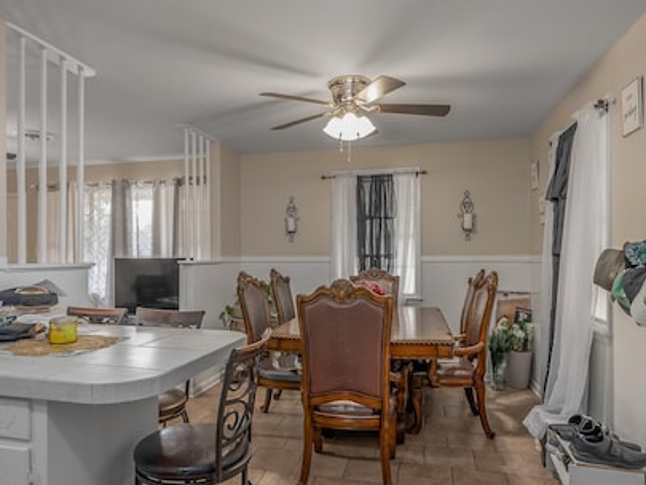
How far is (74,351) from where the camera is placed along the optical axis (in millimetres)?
1626

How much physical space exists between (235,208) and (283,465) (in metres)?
3.34

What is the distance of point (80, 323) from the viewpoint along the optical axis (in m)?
2.30

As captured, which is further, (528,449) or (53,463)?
(528,449)

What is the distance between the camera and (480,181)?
17.1ft

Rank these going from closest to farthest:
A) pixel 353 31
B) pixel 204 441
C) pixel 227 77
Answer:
pixel 204 441 → pixel 353 31 → pixel 227 77

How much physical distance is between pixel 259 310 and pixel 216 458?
2.13m

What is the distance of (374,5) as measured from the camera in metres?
2.39

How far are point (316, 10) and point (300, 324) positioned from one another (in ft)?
5.30

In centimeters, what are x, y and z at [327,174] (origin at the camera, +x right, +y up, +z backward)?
(4, 78, -548)

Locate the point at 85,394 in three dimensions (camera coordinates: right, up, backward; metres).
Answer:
(-0.66, -0.42, -1.21)

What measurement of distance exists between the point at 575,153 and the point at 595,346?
1301 millimetres

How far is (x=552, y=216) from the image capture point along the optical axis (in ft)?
12.5

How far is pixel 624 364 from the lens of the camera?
8.38 ft

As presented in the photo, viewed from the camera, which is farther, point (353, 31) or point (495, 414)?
point (495, 414)

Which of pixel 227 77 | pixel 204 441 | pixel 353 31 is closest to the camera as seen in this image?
pixel 204 441

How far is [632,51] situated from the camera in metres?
2.65

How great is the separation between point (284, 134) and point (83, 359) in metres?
3.63

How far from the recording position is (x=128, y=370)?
1.36 meters

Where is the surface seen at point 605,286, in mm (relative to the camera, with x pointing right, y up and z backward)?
(1401, -227, -2376)

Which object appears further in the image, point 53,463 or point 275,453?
point 275,453

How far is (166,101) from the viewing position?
12.1ft

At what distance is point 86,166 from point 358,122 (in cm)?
438
